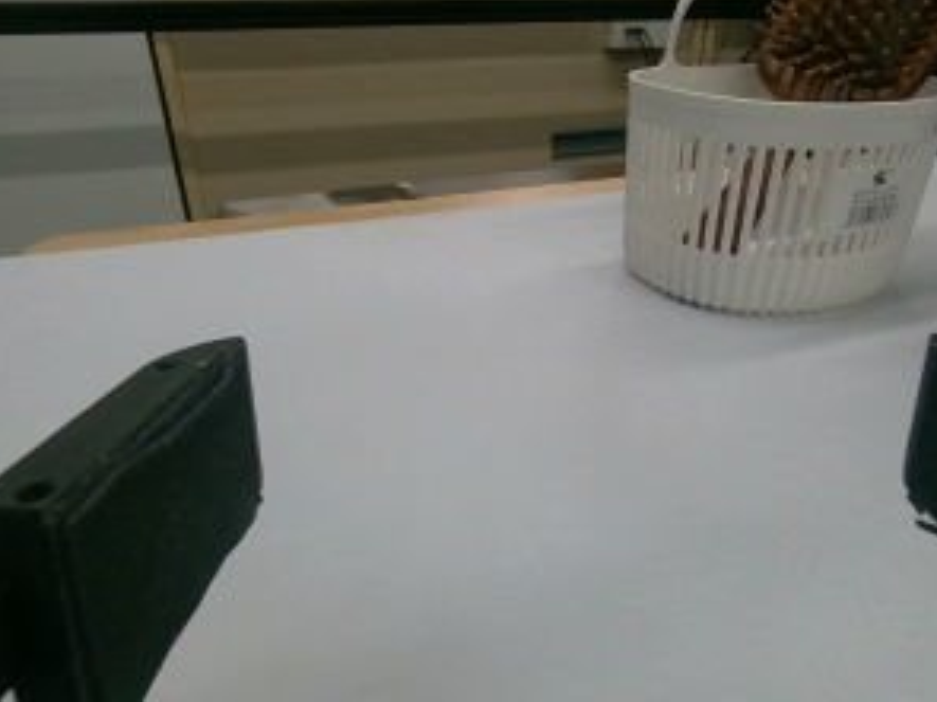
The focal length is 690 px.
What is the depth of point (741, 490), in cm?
22.5
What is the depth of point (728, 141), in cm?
29.8
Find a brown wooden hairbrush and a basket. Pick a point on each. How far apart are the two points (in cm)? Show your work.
Brown wooden hairbrush: at (868, 23), depth: about 32.7 cm
Basket: at (773, 185), depth: about 30.0 cm
Offset in the image plane: about 10.1 cm
Depth offset = 32.7 - 30.0 = 2.7 cm
Distance = sqrt(offset in the image plane^2 + depth offset^2) = sqrt(10.1^2 + 2.7^2) = 10.5 cm
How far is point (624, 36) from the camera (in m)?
1.519
